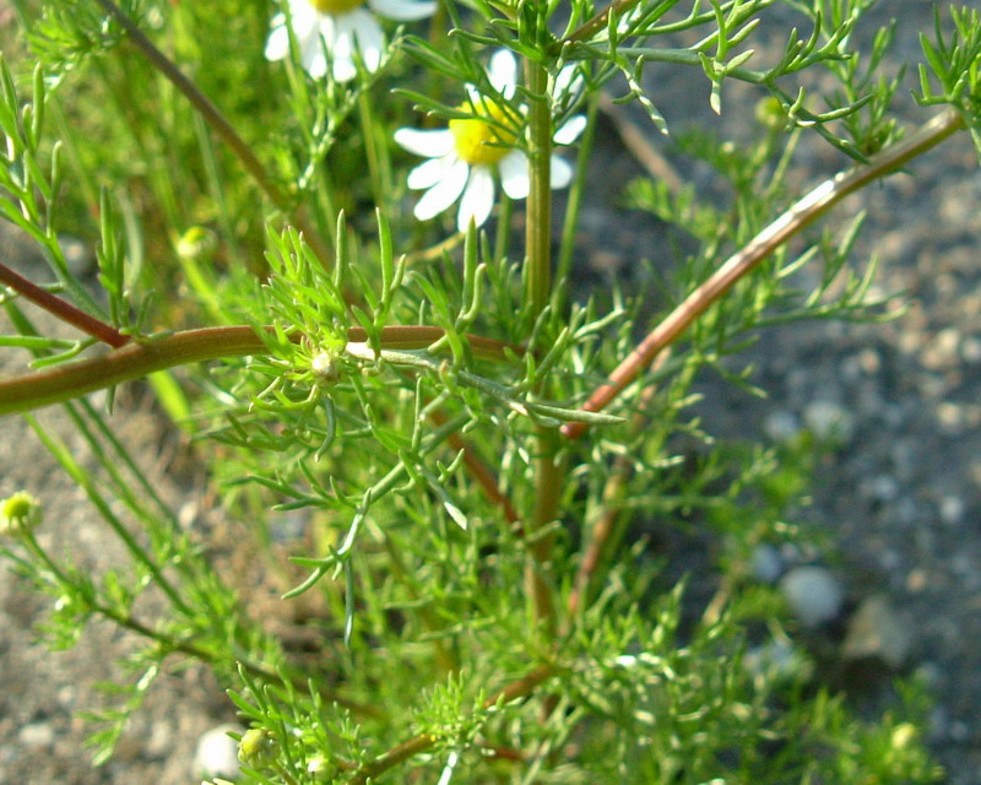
Looking at the picture, what's the actual width of the reddish-brown stem at (764, 249)?
=> 0.2 cm
Looking at the picture, what's the actual width of the small gray pebble at (877, 633)?
=> 1.2 cm
Looking at the picture, what's the actual width of the white pebble at (812, 594)?
=> 1.0 cm
